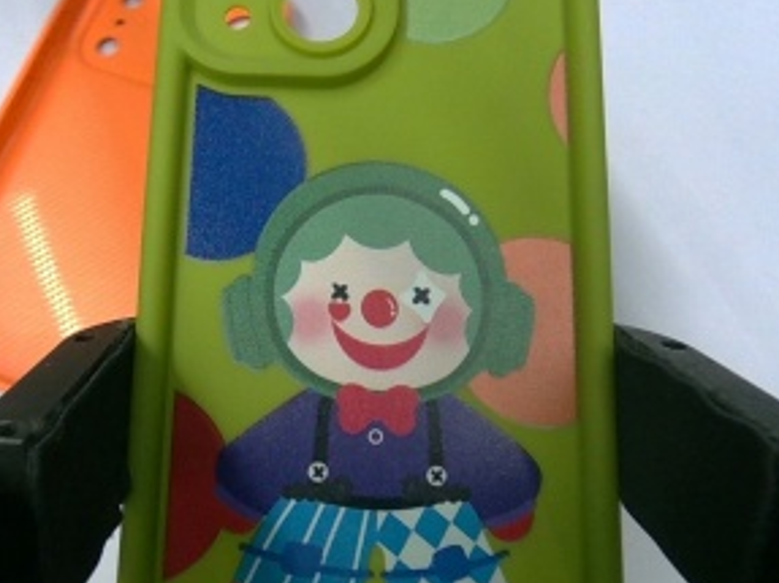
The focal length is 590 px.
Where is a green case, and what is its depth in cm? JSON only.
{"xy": [375, 465], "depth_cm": 7.8}
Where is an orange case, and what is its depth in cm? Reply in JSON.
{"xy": [23, 275], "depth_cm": 17.9}
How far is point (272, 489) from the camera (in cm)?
7.8
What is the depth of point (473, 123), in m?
0.086
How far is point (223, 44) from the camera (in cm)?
8.8
